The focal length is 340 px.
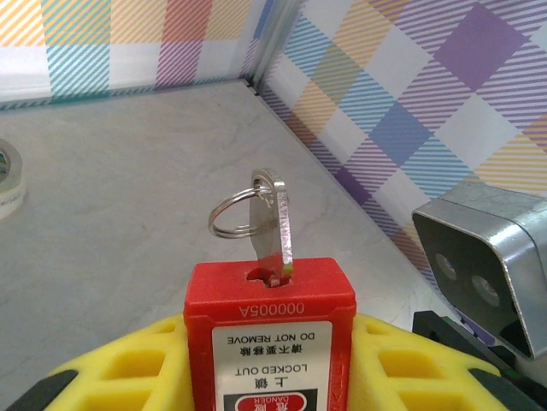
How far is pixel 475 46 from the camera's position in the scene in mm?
489

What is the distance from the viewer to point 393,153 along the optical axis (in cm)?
63.1

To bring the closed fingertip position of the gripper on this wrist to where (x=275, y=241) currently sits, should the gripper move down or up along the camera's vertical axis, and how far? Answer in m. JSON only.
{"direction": "up", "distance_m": 0.027}

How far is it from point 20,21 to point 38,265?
0.302 meters

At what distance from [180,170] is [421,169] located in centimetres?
42.0

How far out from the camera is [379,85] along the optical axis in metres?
0.606

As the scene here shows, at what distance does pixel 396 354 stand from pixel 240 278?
3.8 centimetres

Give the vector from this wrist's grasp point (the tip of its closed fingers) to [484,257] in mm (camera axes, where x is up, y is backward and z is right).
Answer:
(21, -1, 60)

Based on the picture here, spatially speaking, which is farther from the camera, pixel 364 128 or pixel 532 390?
pixel 364 128

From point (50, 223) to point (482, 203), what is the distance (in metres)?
0.434

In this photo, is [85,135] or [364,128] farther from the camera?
[364,128]

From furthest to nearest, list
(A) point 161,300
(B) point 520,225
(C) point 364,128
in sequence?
(C) point 364,128
(A) point 161,300
(B) point 520,225

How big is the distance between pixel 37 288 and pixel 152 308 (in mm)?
119

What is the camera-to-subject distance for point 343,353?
7.6 cm

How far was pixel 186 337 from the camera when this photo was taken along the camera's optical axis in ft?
0.250

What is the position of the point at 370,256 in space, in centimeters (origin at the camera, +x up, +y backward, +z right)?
(-8.4, -57.0, 17.3)

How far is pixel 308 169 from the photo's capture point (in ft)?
2.109

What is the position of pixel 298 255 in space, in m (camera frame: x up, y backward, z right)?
(-0.074, -0.509, 0.045)

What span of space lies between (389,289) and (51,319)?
464 millimetres

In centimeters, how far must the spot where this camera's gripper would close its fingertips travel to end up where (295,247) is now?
42.6

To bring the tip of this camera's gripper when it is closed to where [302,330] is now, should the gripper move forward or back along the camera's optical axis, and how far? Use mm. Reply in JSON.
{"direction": "back", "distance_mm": 20}

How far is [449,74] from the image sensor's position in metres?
0.524

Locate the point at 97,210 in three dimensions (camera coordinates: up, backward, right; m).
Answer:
(-0.005, -0.425, -0.218)

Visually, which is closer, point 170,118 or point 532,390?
point 532,390

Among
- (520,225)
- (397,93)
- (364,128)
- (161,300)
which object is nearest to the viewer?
(520,225)

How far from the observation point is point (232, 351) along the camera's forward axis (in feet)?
0.241

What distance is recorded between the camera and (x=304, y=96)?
72.9 cm
